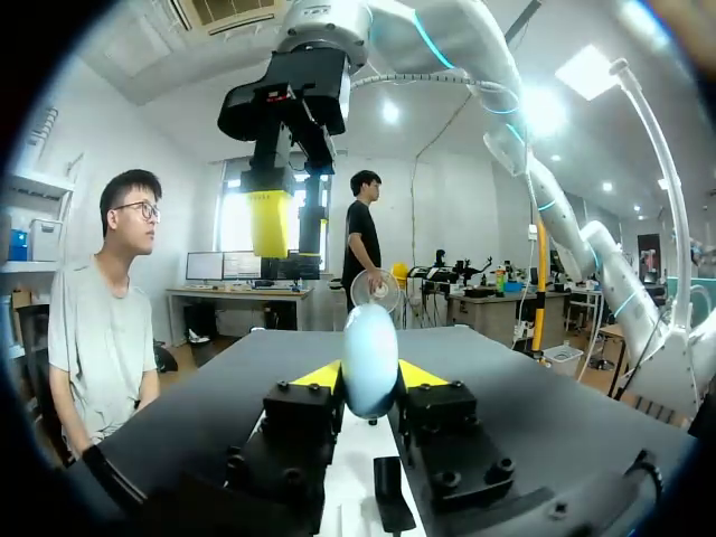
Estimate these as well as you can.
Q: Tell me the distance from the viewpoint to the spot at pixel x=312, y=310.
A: 8.4 ft
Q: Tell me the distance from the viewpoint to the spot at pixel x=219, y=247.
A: 8.8 ft
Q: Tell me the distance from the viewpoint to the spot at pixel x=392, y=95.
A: 5.8 ft
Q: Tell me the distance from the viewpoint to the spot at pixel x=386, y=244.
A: 9.1 ft
